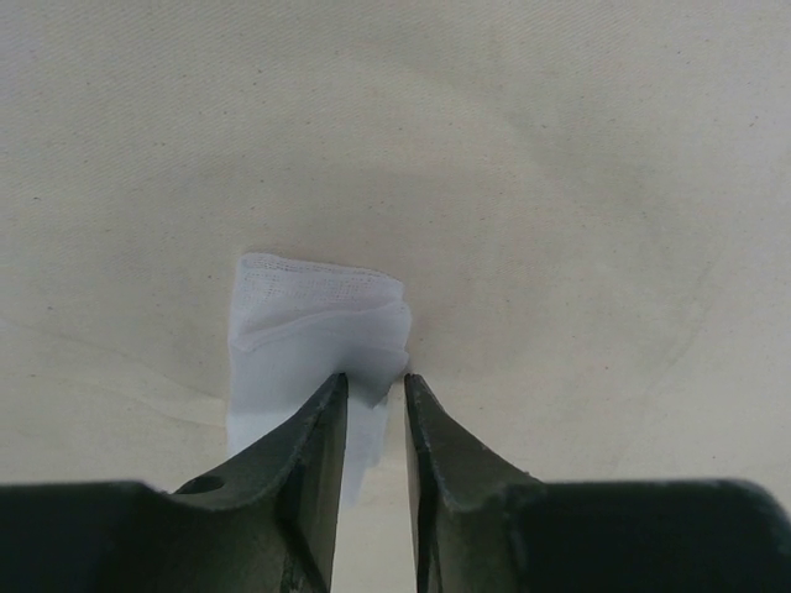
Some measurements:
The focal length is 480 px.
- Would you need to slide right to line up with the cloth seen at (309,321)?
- Nope
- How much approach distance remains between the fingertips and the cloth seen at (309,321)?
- 5 mm
